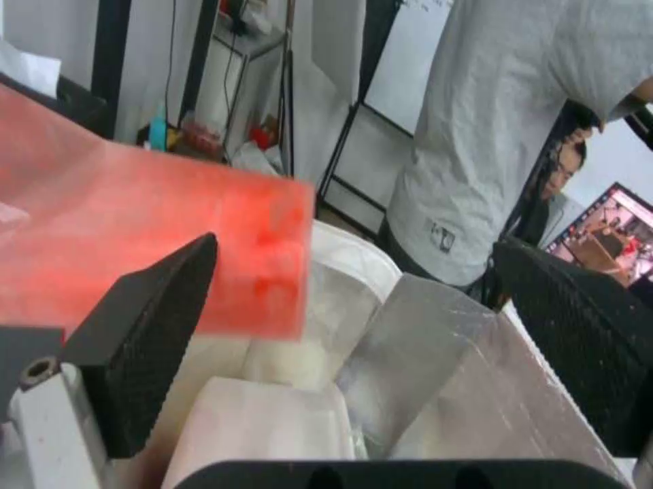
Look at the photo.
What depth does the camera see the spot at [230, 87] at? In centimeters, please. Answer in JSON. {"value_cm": 163.0}
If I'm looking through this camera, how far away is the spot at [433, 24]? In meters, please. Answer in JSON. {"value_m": 2.218}
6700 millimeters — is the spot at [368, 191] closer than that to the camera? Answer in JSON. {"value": true}
